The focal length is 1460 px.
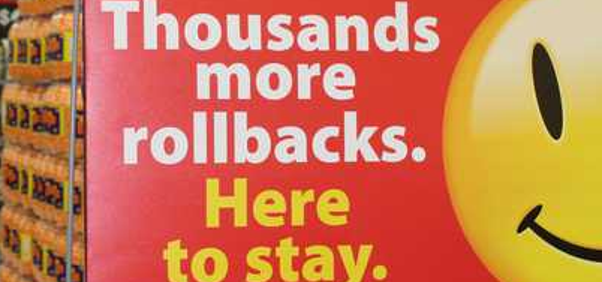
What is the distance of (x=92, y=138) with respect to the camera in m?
1.73

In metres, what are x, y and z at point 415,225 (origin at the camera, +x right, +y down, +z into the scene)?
(0.14, 0.11, 1.87)

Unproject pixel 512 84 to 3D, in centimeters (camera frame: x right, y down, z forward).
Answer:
(27, -7, 192)

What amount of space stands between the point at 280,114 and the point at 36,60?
4.75m

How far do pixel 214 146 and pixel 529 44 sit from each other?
1.46ft

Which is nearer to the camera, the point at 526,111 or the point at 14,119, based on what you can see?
the point at 526,111

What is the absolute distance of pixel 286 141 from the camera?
5.95 ft

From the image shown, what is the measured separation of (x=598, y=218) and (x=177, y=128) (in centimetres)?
57

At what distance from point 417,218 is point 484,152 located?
0.41ft

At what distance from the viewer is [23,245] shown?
659cm

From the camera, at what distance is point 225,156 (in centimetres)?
179

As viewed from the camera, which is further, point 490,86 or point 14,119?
point 14,119

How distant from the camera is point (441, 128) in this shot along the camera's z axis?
1.88 m

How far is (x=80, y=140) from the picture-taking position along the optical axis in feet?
17.3

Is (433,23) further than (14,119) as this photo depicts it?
No

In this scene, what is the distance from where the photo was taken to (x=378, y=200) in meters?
1.85

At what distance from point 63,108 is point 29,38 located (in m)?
0.91

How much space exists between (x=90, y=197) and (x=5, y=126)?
5.68 meters

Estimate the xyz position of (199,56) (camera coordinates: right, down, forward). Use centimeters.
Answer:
(-12, -10, 178)

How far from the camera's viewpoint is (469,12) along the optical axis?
1.90 m

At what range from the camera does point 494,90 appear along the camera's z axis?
1.91 m
